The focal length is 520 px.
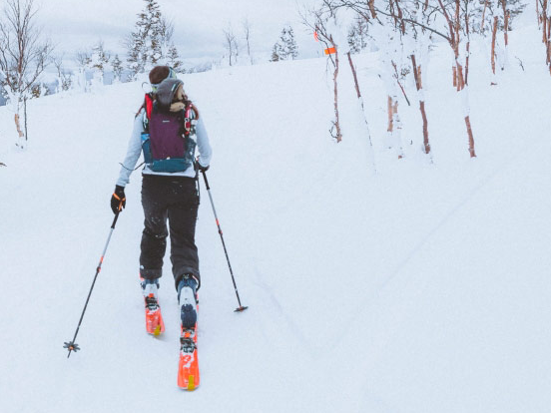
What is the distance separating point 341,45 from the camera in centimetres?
1346

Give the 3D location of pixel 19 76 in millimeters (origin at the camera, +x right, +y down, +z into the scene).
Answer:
(-14900, -7510, 27946)

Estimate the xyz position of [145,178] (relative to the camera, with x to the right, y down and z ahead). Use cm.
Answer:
(-135, -30, 526)

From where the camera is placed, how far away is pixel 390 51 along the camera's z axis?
1084 cm

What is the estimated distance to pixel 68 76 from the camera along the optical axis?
60.9 meters

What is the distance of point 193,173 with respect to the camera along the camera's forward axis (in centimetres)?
521

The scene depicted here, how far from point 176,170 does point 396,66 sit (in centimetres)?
759

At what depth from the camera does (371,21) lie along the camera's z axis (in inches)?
436

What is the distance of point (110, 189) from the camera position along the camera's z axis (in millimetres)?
16560

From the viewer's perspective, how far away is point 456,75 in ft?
57.9

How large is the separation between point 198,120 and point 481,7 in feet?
88.3

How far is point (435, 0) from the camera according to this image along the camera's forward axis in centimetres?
1420

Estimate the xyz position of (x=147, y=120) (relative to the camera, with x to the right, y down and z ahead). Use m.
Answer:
(-1.27, -0.85, 4.94)

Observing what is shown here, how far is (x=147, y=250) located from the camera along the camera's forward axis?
5269mm
